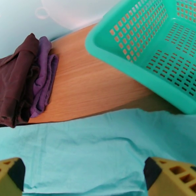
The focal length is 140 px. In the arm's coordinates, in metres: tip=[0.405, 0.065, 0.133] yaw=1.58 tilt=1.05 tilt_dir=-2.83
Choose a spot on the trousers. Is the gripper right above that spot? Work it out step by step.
Trousers: pixel (81, 150)
Spot straight below the gripper: (123, 165)
Gap right in the picture: about -0.071 m
Gap up in the picture: about 0.032 m
Picture right, in the arm's axes = (cos(yaw), sin(yaw)) = (cos(1.58), sin(1.58)) = (-0.009, 1.000)
Picture up, in the arm's axes = (-sin(yaw), cos(yaw)) = (-1.000, -0.009)
Move = gap right * picture right + gap up * picture up = -0.071 * (-0.009, 1.000) + 0.032 * (-1.000, -0.009) = (-0.031, -0.071) m
Target = tip + move = (0.405, 0.065) + (-0.031, -0.071) = (0.374, -0.006) m
Distance to move = sqrt((-0.031)^2 + (-0.071)^2) = 0.077 m
Lined up (within 0.02 m)? 0.077 >= 0.02, so no
